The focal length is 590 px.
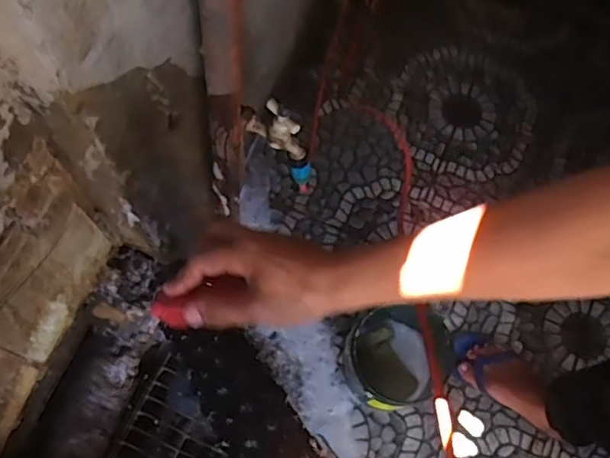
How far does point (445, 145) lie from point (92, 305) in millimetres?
812

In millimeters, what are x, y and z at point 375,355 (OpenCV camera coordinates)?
(126, 227, 1053)

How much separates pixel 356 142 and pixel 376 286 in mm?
895

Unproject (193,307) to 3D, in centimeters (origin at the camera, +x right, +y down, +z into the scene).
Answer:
(-9.4, 6.6, 49.1)

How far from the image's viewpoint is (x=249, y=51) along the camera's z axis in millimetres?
1069

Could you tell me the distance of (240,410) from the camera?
0.439 meters

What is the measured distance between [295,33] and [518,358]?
0.841 m

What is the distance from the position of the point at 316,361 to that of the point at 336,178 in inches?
15.62

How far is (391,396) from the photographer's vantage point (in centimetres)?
104.3

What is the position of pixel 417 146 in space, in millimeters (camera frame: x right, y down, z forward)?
(254, -186, 1326)

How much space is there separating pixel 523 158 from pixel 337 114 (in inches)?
16.60

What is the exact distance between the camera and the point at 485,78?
143.2 centimetres

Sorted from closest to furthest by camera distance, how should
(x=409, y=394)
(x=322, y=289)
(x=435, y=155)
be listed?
(x=322, y=289), (x=409, y=394), (x=435, y=155)

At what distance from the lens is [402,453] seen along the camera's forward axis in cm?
109.3

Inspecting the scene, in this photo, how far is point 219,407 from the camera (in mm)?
452

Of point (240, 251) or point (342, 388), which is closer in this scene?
point (240, 251)

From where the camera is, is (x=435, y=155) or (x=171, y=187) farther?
(x=435, y=155)

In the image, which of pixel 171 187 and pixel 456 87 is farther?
pixel 456 87

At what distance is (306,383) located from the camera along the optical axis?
1.134 m

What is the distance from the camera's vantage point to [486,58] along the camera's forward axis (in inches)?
55.68

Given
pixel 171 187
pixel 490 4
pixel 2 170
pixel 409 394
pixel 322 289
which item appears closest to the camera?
pixel 322 289

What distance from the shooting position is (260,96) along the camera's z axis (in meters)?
1.181

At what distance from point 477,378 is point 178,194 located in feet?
2.190
